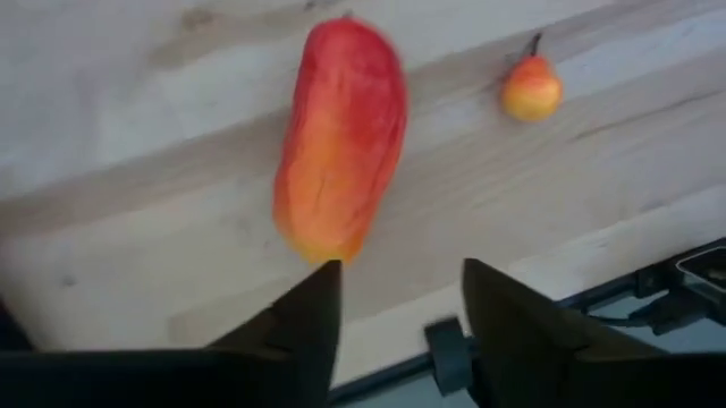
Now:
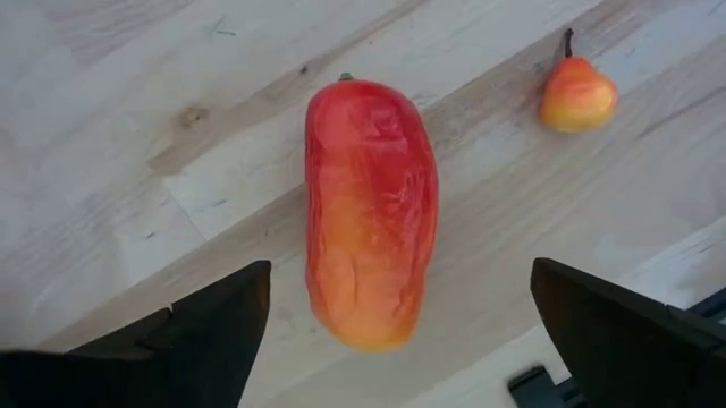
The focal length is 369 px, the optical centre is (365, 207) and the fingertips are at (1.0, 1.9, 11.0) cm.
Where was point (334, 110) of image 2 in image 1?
[333, 39]
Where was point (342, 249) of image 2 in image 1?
[314, 160]
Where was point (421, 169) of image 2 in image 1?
[395, 109]
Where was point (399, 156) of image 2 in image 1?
[380, 93]
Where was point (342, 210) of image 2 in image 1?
[321, 126]
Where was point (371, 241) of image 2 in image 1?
[340, 160]
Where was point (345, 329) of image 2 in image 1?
[302, 233]
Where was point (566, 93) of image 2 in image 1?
[525, 82]
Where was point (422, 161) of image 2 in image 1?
[397, 103]
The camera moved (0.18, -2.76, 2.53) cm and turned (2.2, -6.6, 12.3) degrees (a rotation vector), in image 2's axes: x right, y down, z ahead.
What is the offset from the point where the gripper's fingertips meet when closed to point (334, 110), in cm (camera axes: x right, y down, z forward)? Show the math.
In image 1: (333, 39)
Lens distortion: small
Without the rotation = (333, 39) rotated by (-2.2, 6.6, -12.3) degrees = (343, 63)
Disparity in y = 63 - 110 = -47 px
Pixels from centre = 63 - 207 = -144 px
Depth = (focal length * move down - pixels from centre * move ahead) / disparity = (369 * (-2.76) - (-144) * 2.53) / (-47) = (-1018.44 - (-364.32)) / (-47) = -654.12 / (-47) = 13.9 cm
Right of the camera = (x - centre x) * depth / focal length = (334 - 365) * 13.9 / 369 = -1.2 cm
Down from the camera = (y - centre y) * depth / focal length = (110 - 207) * 13.9 / 369 = -3.7 cm
From the fingertips = (right, down, depth) - fingertips = (-1.2, -3.7, 13.9) - (1.0, 1.9, 11.0) = (-2.2, -5.6, 2.9) cm
If I closed now, would that point be between the fingertips? no
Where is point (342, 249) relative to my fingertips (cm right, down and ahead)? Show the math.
In image 1: (314, 160)
Lens distortion: small
Without the rotation = (314, 160) rotated by (-2.2, 6.6, -12.3) degrees = (349, 182)
Disparity in y = 182 - 249 = -67 px
Pixels from centre = 182 - 207 = -25 px
Depth = (focal length * move down - pixels from centre * move ahead) / disparity = (369 * (-2.76) - (-25) * 2.53) / (-67) = (-1018.44 - (-63.25)) / (-67) = -955.19 / (-67) = 14.3 cm
Right of the camera = (x - centre x) * depth / focal length = (342 - 365) * 14.3 / 369 = -0.9 cm
Down from the camera = (y - centre y) * depth / focal length = (249 - 207) * 14.3 / 369 = 1.6 cm
From the fingertips = (right, down, depth) - fingertips = (-0.9, 1.6, 14.3) - (1.0, 1.9, 11.0) = (-1.9, -0.3, 3.3) cm
If I closed now, would that point be between the fingertips? no
